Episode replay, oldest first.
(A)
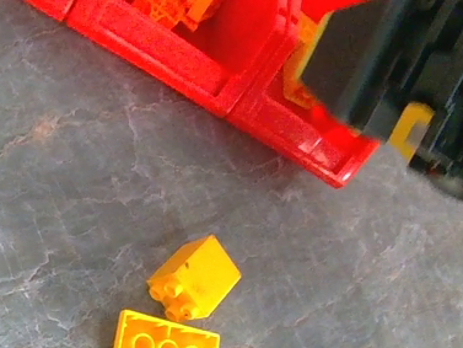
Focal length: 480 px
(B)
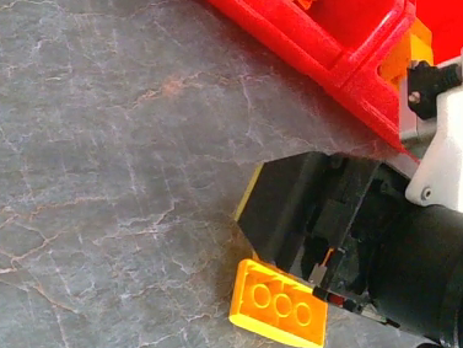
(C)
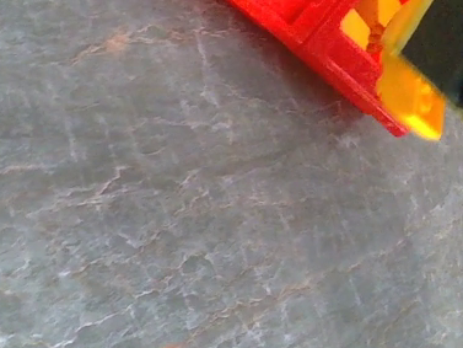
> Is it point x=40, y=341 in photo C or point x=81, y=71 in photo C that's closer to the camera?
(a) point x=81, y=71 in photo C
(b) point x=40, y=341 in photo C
b
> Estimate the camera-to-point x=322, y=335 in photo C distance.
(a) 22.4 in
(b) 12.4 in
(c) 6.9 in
b
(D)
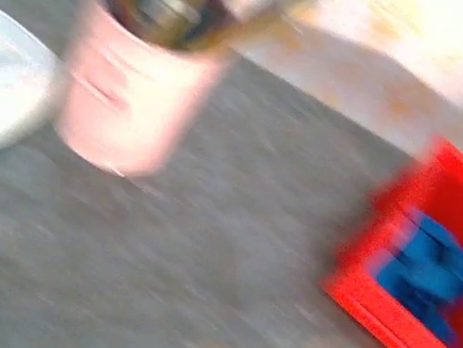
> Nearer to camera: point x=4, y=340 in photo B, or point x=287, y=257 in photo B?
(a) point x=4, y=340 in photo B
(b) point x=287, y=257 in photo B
a
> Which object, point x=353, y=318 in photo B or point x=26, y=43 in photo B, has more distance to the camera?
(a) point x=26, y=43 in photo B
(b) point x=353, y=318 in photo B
b
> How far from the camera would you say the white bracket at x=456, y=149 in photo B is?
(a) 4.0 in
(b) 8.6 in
b
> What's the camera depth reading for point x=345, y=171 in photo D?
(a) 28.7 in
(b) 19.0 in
b
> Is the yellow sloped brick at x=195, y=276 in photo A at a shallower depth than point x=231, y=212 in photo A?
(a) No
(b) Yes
b
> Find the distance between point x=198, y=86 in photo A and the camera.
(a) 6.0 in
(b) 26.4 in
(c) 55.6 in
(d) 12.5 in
d
